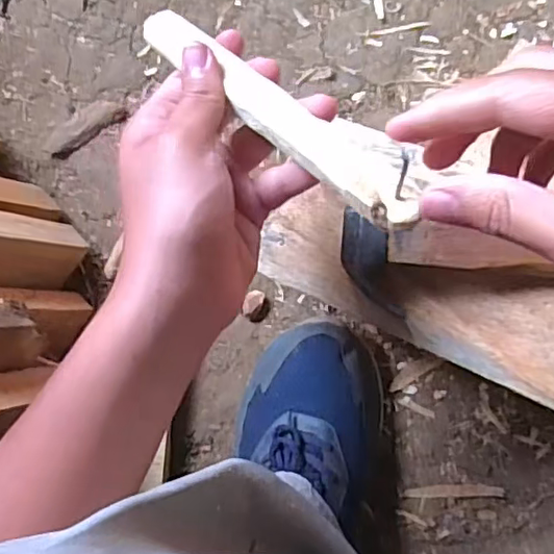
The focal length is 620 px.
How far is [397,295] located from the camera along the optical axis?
381 mm

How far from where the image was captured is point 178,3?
0.541 meters

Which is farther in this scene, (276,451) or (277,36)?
(277,36)

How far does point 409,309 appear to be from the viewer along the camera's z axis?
380 mm

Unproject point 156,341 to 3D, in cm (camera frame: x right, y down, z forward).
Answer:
(-5.0, 2.7, 25.7)

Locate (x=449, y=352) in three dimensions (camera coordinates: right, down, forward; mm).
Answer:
(105, 46, 376)

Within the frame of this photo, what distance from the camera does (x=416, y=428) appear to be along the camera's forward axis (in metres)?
0.505

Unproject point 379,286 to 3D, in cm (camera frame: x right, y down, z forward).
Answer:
(6.4, 0.6, 38.1)

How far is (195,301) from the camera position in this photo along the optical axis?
10.28 inches

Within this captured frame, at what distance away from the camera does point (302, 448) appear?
0.452m

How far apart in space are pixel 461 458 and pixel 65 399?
351 millimetres

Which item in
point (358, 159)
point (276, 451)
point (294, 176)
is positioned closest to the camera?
point (358, 159)

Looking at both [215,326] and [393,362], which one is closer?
[215,326]

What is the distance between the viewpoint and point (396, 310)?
1.250ft

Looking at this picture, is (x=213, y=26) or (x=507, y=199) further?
(x=213, y=26)

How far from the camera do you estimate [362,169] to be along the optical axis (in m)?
0.255

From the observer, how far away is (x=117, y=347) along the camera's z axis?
0.256 m

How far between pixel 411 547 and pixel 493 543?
64 mm

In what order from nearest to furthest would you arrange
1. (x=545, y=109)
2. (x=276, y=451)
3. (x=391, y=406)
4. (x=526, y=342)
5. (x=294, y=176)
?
(x=545, y=109)
(x=294, y=176)
(x=526, y=342)
(x=276, y=451)
(x=391, y=406)

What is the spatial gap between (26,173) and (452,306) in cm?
40.8

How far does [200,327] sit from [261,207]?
0.226ft

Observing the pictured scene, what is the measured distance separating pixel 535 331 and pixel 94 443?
255mm

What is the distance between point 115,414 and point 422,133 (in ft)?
0.552
